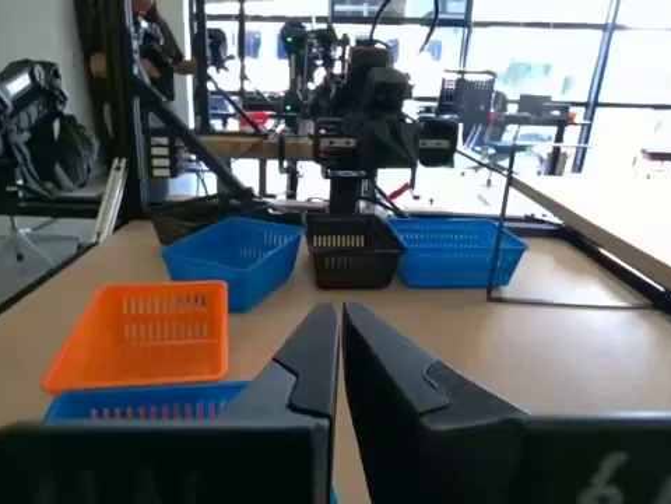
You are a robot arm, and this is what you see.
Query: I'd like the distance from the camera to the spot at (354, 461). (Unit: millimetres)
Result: About 301 mm.
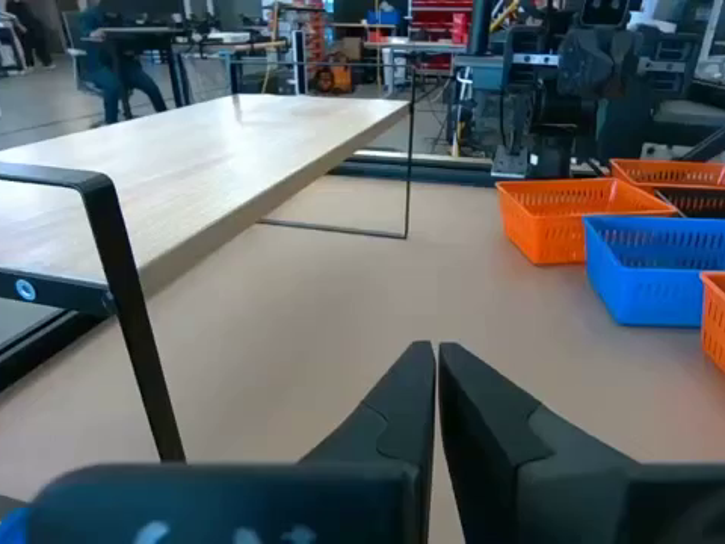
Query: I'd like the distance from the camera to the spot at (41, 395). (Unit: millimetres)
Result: About 305 mm.
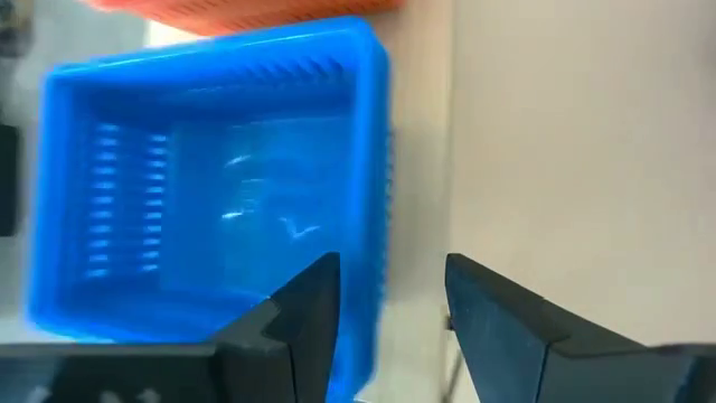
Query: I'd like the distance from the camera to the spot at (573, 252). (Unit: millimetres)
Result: About 279 mm.
